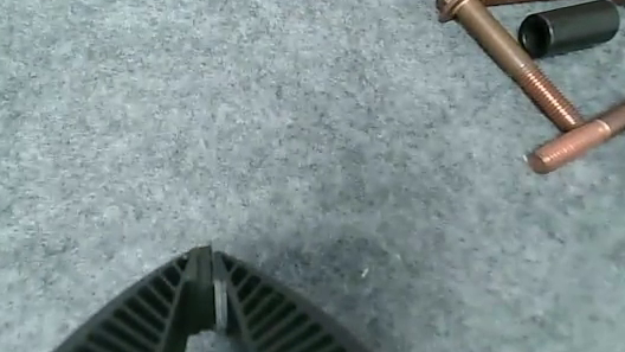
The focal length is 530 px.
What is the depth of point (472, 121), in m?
0.207
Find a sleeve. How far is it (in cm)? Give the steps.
Pixel: (568, 26)
Opposite edges: (564, 8), (574, 51)
Size in the image = √((574 - 564)² + (51 - 8)²) = 44 px
Physical size ≈ 1.8 cm
Distance from the camera = focal length · physical size / size in the image = 530 · 1.8 / 44 = 21.7 cm
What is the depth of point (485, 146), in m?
0.202
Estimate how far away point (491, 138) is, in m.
0.204
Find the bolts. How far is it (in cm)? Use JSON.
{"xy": [513, 53], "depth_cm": 21.1}
